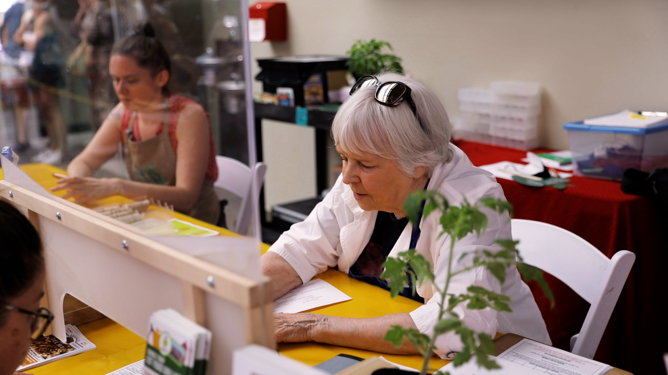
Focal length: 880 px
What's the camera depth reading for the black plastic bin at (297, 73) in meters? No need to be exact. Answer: around 2.9 m
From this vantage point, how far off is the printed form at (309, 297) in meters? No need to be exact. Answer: around 1.6 m
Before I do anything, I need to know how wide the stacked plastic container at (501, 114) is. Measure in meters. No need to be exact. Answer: around 0.2 m
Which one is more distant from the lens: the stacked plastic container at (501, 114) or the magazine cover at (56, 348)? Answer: the stacked plastic container
